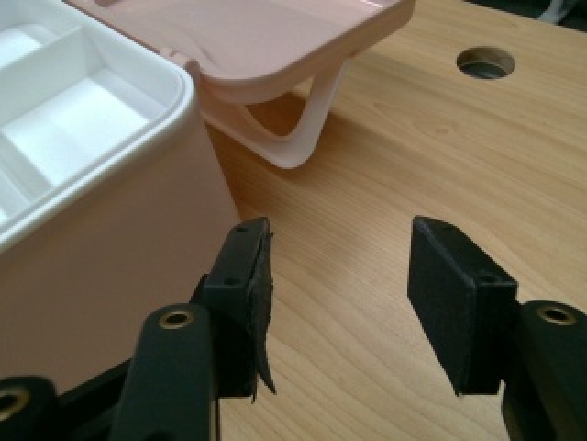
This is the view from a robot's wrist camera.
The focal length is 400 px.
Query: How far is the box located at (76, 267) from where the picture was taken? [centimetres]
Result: approx. 15.6 cm
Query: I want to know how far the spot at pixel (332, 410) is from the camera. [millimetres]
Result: approx. 205 mm
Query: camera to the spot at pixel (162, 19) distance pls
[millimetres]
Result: approx. 278 mm
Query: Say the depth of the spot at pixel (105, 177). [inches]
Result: approx. 5.7 in
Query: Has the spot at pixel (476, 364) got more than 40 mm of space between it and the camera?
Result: yes
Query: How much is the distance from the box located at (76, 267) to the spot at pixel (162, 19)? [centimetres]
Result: approx. 19.9 cm
